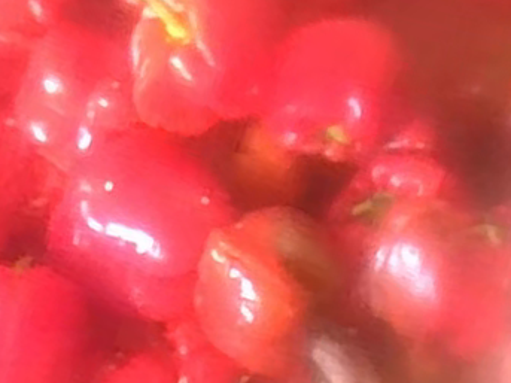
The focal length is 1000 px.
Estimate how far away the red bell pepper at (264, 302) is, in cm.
62.2
